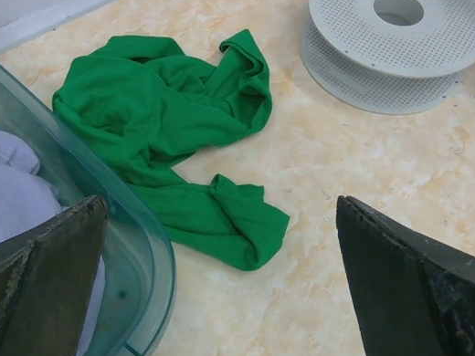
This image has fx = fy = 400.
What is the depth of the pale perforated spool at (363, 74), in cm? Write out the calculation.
True size ≈ 17.1 cm
Opposite edges: (301, 52), (440, 103)
Size in pixels = √((440 - 301)² + (103 - 52)²) = 148 px
Depth = focal length · true size / size in pixels = 400 · 17.1 / 148 = 46.2 cm
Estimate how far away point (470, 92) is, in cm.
45.8
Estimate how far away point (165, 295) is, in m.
0.276
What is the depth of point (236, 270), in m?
0.363
